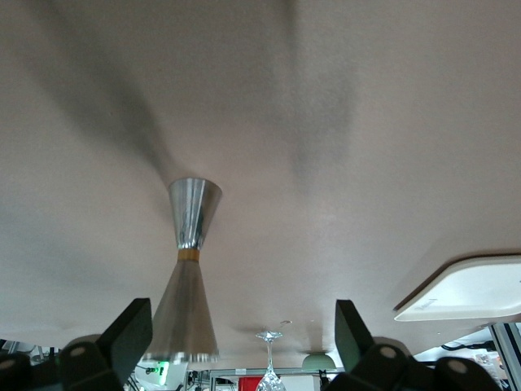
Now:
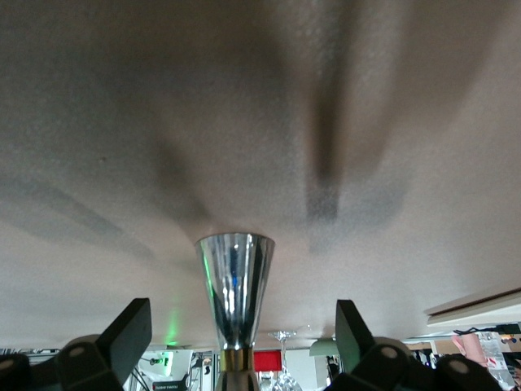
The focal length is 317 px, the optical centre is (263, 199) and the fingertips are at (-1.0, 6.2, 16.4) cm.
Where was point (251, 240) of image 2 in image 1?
[203, 190]
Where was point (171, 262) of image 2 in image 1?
[153, 210]
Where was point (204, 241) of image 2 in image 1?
[173, 187]
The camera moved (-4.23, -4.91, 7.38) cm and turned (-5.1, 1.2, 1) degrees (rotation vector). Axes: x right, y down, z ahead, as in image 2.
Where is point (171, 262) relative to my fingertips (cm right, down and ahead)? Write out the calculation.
Same point in image 1: (153, 210)
Lens distortion: small
Corrected for the turn = (153, 210) rotated by (5.1, -1.2, -1) degrees = (145, 184)
Shift in y = 184 - 262 = -78 px
Pixels from centre = 184 - 199 = -15 px
Depth = (focal length * move down - pixels from centre * move ahead) / shift = (317 * (-4.91) - (-15) * 7.38) / (-78) = (-1556.47 - (-110.7)) / (-78) = -1445.77 / (-78) = 18.5 cm
Right of the camera = (x - centre x) * depth / focal length = (171 - 263) * 18.5 / 317 = -5.4 cm
Down from the camera = (y - centre y) * depth / focal length = (262 - 199) * 18.5 / 317 = 3.7 cm
Offset = (right, down, depth) - fingertips = (-5.4, 3.7, 18.5) - (-1.0, 6.2, 16.4) = (-4.4, -2.5, 2.1) cm
Would the fingertips close on that exact spot? no
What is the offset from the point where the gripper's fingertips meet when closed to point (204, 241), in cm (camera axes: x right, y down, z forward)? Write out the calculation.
Same point in image 1: (173, 187)
Lens distortion: small
Corrected for the turn = (173, 187) rotated by (5.1, -1.2, -1) degrees = (165, 160)
Shift in y = 160 - 241 = -81 px
Pixels from centre = 160 - 199 = -39 px
Depth = (focal length * move down - pixels from centre * move ahead) / shift = (317 * (-4.91) - (-39) * 7.38) / (-81) = (-1556.47 - (-287.82)) / (-81) = -1268.65 / (-81) = 15.7 cm
Right of the camera = (x - centre x) * depth / focal length = (204 - 263) * 15.7 / 317 = -2.9 cm
Down from the camera = (y - centre y) * depth / focal length = (241 - 199) * 15.7 / 317 = 2.1 cm
Offset = (right, down, depth) - fingertips = (-2.9, 2.1, 15.7) - (-1.0, 6.2, 16.4) = (-1.9, -4.1, -0.7) cm
Would the fingertips close on that exact spot? no
